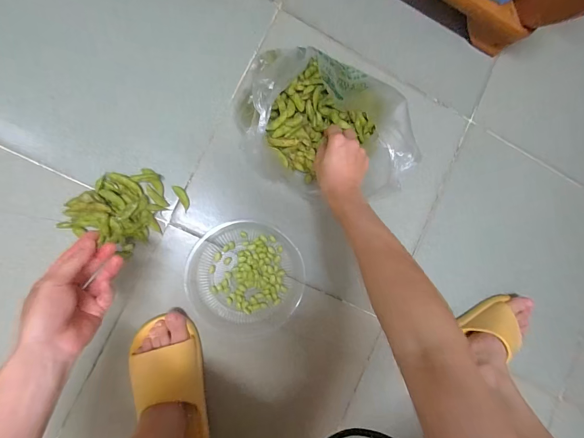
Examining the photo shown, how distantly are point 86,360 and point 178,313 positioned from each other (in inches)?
6.23

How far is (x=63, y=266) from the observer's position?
313mm

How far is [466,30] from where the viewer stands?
55.2 centimetres

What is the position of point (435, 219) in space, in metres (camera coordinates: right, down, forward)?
(0.265, 0.000, 0.582)

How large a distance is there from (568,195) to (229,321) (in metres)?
0.69

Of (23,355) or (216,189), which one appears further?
(216,189)

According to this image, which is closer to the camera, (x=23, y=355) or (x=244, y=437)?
(x=23, y=355)

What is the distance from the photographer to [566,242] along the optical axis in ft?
2.05

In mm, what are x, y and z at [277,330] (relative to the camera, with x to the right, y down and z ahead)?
(-24, 183, 515)

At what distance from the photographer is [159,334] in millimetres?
466

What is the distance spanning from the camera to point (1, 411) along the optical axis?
0.832 feet

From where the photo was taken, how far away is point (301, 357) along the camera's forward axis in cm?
52.6

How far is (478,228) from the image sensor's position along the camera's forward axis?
0.62 metres

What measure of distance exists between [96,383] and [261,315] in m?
0.26

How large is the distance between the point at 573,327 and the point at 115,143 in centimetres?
90.7

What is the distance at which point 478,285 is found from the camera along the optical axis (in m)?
0.62

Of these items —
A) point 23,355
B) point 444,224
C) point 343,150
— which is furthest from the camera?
point 444,224

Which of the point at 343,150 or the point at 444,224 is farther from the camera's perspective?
the point at 444,224

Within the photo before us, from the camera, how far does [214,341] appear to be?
50.1cm

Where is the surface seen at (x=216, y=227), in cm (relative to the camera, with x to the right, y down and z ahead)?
(-12.2, 1.4, 51.0)

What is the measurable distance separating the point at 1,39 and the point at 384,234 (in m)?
0.61

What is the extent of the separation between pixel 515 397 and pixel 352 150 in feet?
1.36

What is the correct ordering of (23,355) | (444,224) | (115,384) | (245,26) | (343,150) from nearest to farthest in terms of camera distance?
(23,355) → (343,150) → (115,384) → (245,26) → (444,224)
